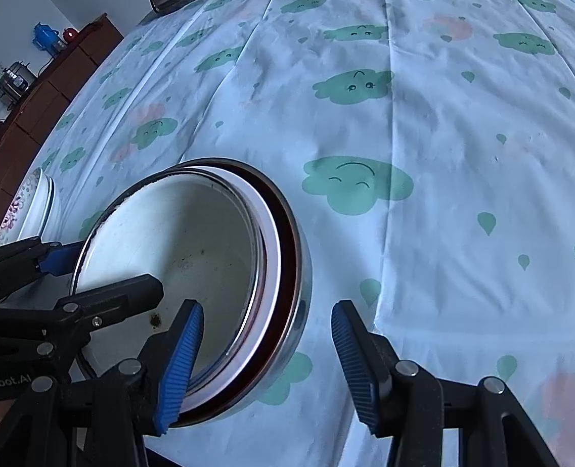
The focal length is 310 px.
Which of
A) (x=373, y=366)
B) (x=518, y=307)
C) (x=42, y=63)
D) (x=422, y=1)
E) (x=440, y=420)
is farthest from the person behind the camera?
(x=42, y=63)

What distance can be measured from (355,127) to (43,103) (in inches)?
87.45

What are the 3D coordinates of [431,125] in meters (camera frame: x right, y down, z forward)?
(0.097, -0.072, 0.184)

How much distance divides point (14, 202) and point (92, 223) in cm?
19.1

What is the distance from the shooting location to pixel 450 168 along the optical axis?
166mm

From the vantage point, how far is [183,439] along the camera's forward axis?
145 mm

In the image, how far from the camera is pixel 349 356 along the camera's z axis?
9.7cm

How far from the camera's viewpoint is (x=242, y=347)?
10.1 centimetres

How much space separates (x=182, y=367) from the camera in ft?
0.285

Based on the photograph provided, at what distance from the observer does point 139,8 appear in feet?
5.619

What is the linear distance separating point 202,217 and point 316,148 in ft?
0.317

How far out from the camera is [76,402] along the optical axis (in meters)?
0.058

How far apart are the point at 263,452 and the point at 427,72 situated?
28.0 cm

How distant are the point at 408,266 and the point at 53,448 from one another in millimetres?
162

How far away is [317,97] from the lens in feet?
0.759

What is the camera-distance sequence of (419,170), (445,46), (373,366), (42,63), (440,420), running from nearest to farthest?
(440,420) < (373,366) < (419,170) < (445,46) < (42,63)

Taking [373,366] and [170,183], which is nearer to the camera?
[373,366]

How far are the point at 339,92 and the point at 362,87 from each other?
1.9 cm

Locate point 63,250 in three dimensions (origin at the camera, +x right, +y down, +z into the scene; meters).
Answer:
(-0.138, 0.012, 0.157)

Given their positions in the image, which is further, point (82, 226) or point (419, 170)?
point (82, 226)

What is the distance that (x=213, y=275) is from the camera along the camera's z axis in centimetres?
16.1

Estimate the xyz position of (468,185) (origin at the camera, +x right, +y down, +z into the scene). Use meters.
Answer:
(0.106, -0.027, 0.158)

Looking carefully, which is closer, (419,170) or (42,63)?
(419,170)
